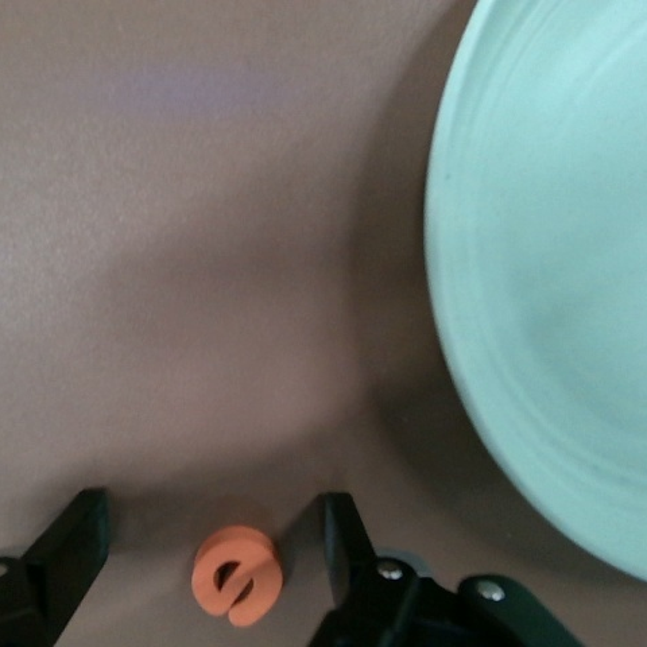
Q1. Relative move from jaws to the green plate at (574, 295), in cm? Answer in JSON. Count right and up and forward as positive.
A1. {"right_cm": 9.7, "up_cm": 7.0, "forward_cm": -1.8}

